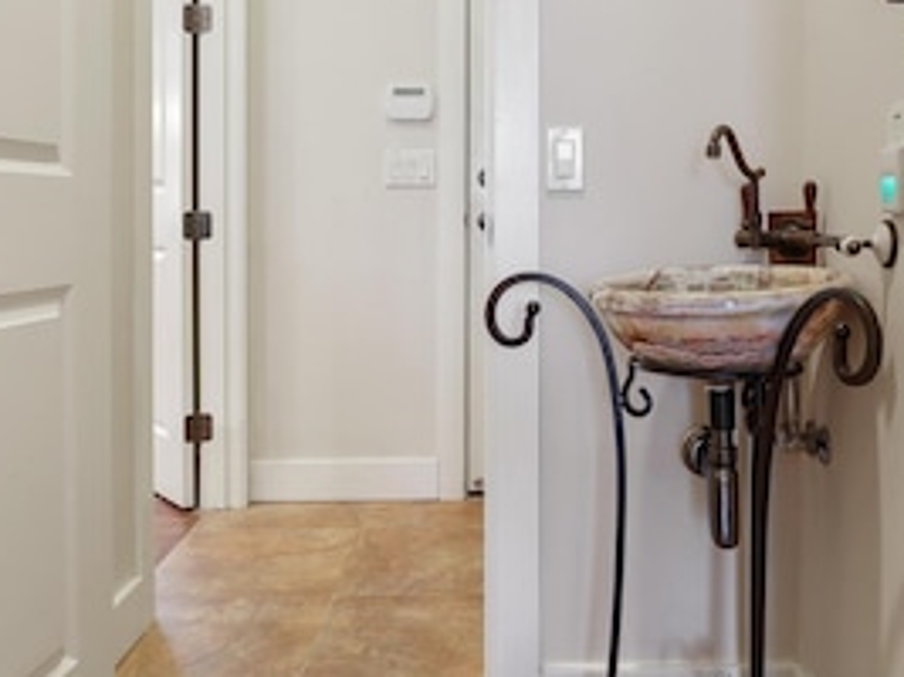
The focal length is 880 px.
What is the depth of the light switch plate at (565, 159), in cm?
158.1
